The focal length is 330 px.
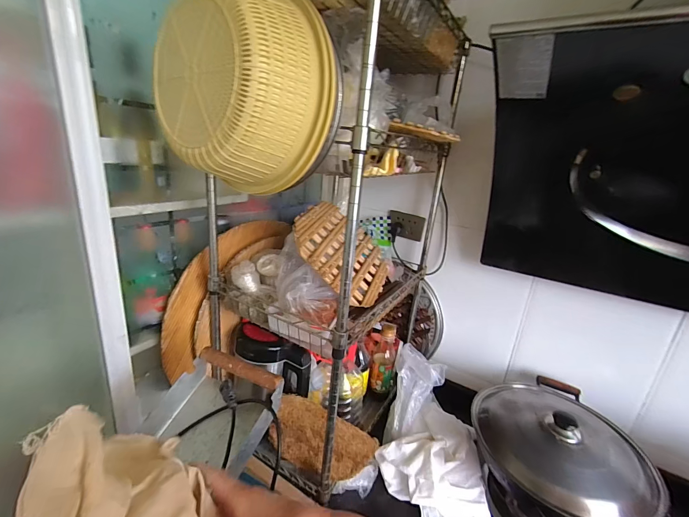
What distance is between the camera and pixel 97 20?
0.532 meters

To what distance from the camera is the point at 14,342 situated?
19.35 inches

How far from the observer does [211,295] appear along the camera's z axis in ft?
2.379

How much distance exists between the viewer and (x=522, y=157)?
39.51 inches

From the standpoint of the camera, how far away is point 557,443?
676mm

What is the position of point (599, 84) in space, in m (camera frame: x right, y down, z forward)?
(0.602, -0.413, 0.778)

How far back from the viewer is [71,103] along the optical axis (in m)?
0.470

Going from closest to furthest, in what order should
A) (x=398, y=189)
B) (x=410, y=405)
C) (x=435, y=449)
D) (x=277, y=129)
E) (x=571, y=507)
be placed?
(x=277, y=129) < (x=571, y=507) < (x=435, y=449) < (x=410, y=405) < (x=398, y=189)

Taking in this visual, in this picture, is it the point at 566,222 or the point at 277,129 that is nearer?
the point at 277,129

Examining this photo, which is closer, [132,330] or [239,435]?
[239,435]

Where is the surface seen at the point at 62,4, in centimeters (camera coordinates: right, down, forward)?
(-37.2, -33.5, 43.3)

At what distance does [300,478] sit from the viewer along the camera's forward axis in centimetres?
73.2

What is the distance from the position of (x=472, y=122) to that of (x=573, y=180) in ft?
1.179

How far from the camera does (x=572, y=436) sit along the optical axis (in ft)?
2.224

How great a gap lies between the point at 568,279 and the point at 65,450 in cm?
140.1

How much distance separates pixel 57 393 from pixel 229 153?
0.519m

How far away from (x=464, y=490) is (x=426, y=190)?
76.0 cm

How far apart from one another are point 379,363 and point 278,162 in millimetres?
691

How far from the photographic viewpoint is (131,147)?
1.983 feet

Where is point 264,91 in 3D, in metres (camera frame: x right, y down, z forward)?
(-0.093, -0.192, 0.379)

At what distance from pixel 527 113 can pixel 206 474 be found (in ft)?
3.485

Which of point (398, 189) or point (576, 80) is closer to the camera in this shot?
point (576, 80)

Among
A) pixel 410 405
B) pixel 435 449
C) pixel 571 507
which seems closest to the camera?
pixel 571 507
